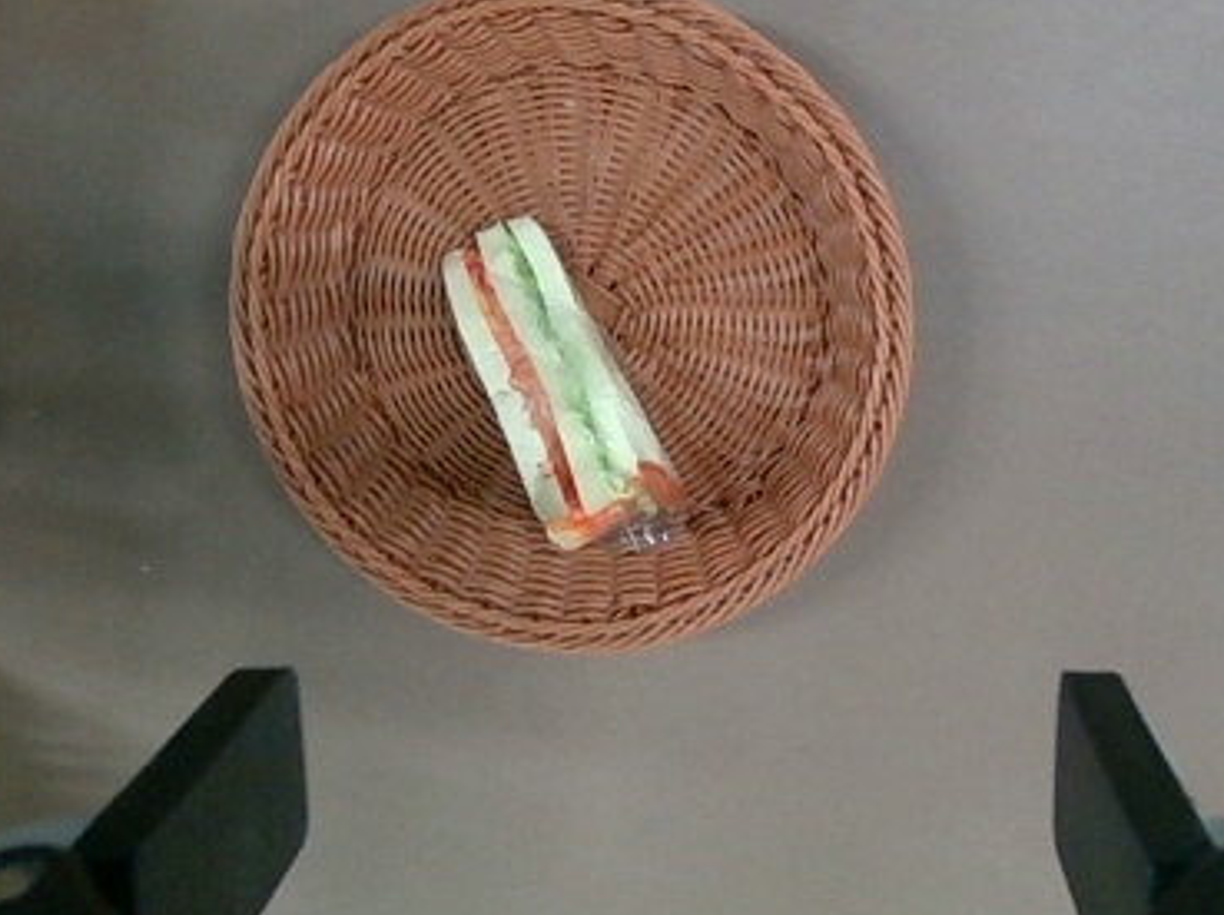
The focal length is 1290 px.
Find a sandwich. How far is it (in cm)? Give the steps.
Position in the image: (602, 485)
Opposite edges: (503, 424), (614, 365)
Span in the image = √((614 − 503)² + (424 − 365)²) = 126 px
Physical span ≈ 5.0 cm
Distance = focal length × physical span ÷ span in the image = 1290 × 5.0 ÷ 126 = 51.2 cm
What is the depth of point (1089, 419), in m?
0.60
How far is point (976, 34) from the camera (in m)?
0.58
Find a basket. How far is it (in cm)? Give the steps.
Position in the image: (714, 203)
Opposite edges: (233, 311), (910, 311)
Span in the image = 910 − 233 = 677 px
Physical span ≈ 29.4 cm
Distance = focal length × physical span ÷ span in the image = 1290 × 29.4 ÷ 677 = 56.0 cm
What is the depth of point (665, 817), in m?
0.64
